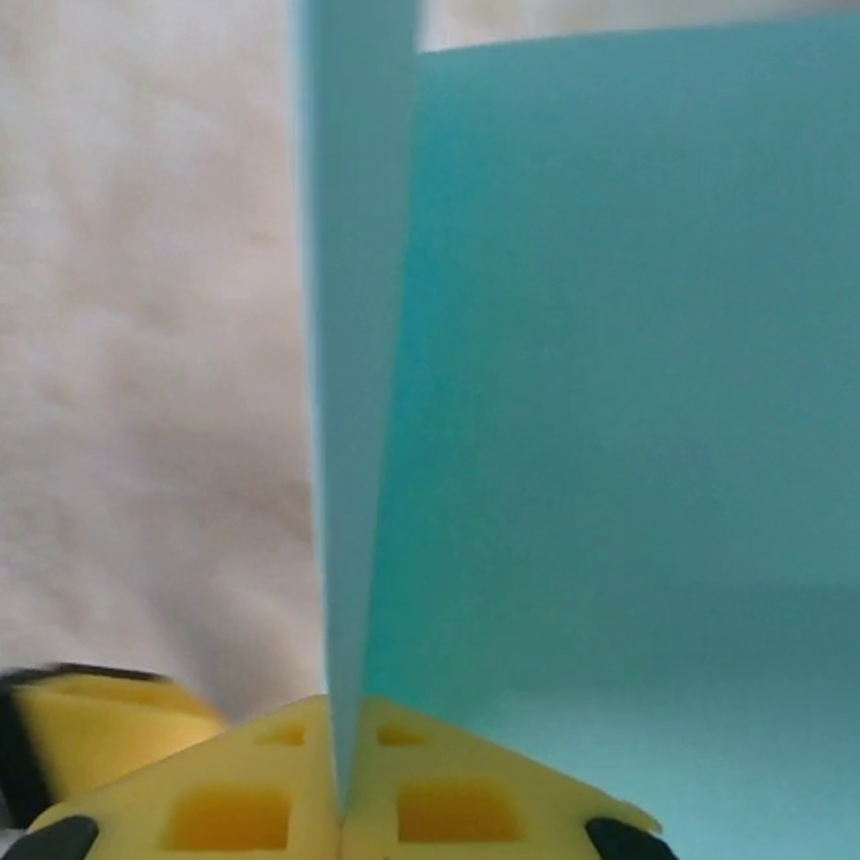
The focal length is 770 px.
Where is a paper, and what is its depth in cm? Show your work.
Pixel: (675, 552)
Edges: (666, 34), (666, 827)
Span in the image = 827 - 34 = 793 px
Physical span: about 12.4 cm
Distance from the camera = focal length * physical span / span in the image = 770 * 12.4 / 793 = 12.0 cm
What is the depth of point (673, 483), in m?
0.12
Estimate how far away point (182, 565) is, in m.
0.27
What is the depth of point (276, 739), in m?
0.08
